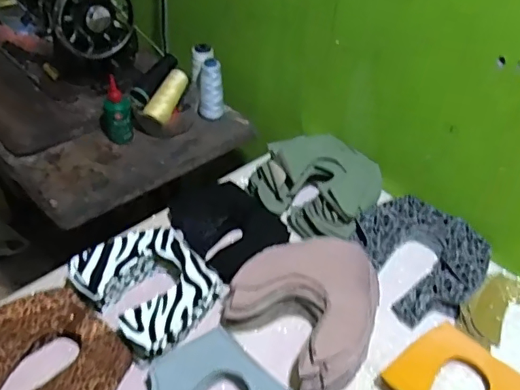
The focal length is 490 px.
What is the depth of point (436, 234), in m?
0.708
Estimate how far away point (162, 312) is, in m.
0.592
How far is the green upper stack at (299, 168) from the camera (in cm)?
77.9
